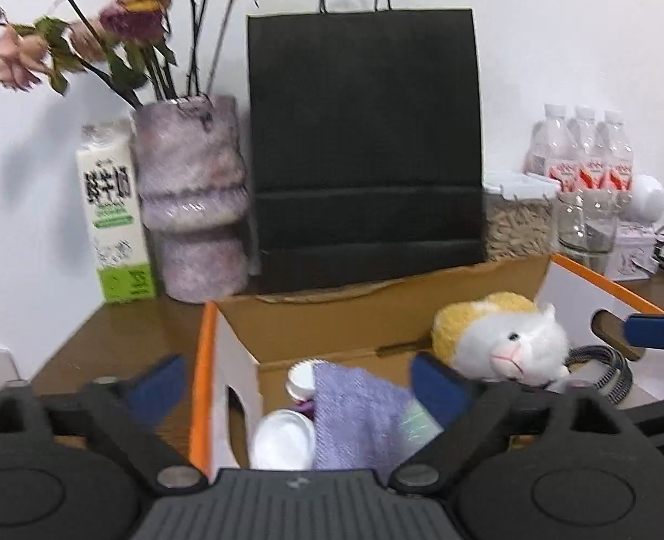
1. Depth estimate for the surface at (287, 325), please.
12.8 inches.
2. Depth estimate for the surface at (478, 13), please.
18.1 inches.
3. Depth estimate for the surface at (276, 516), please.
2.0 inches.
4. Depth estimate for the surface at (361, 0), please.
17.8 inches.
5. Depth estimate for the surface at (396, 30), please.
14.9 inches.
